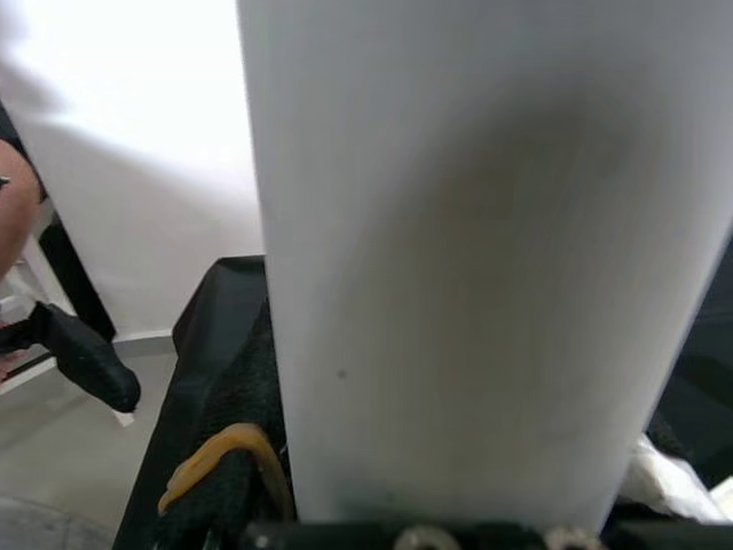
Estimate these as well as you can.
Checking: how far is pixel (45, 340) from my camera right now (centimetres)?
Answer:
26.7 centimetres, roughly.
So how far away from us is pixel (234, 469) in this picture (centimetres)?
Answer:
I'd say 6.2 centimetres.
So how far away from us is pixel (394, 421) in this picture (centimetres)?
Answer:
The depth is 6.0 centimetres.
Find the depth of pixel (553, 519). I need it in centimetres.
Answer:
Roughly 6.5 centimetres from the viewpoint.
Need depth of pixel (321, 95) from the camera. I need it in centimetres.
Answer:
Maybe 4.7 centimetres.
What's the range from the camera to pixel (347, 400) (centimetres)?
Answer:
The camera is 6.1 centimetres from pixel (347, 400).
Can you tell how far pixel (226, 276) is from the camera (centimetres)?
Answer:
42.2 centimetres or so.
